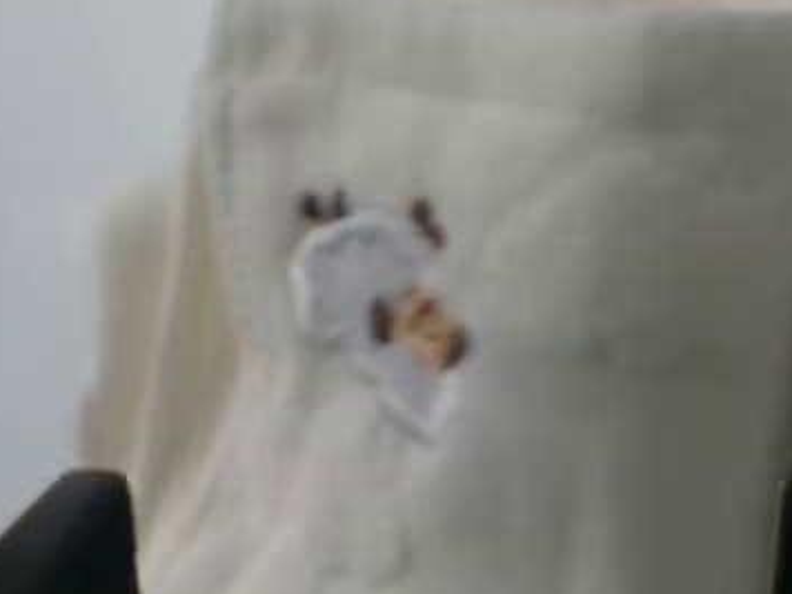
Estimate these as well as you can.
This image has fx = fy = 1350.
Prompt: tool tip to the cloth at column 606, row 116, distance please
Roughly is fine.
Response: 53 mm.

